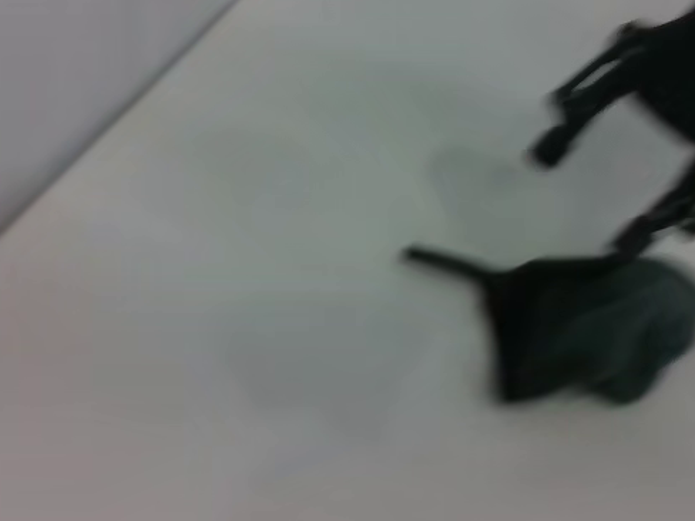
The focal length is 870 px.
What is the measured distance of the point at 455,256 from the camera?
499mm

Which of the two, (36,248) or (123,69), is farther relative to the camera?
(123,69)

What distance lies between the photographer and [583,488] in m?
0.403

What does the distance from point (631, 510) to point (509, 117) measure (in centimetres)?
29.7

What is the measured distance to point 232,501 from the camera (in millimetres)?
380

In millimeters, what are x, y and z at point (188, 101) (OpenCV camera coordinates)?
(-104, -105, 572)

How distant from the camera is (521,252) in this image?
0.509 metres

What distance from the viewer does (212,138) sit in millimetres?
547

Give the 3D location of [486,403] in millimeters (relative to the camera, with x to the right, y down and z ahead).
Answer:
(69, 71, 430)

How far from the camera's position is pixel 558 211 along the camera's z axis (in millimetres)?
535

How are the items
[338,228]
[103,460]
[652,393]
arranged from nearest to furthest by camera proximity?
[103,460] → [652,393] → [338,228]

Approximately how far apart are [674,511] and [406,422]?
127mm

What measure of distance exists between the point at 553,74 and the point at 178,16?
277mm

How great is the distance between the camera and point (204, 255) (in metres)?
0.477

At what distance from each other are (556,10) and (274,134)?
0.292 meters

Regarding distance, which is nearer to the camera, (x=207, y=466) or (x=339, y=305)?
(x=207, y=466)

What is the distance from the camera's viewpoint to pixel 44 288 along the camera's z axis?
1.476ft

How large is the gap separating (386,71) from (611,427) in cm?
31.4

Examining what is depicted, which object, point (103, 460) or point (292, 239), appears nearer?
point (103, 460)

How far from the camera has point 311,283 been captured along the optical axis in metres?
0.470

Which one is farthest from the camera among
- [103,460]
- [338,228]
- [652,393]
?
[338,228]

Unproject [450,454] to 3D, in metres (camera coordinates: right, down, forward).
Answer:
(0.048, 0.091, 0.407)

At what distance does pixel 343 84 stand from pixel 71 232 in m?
0.222
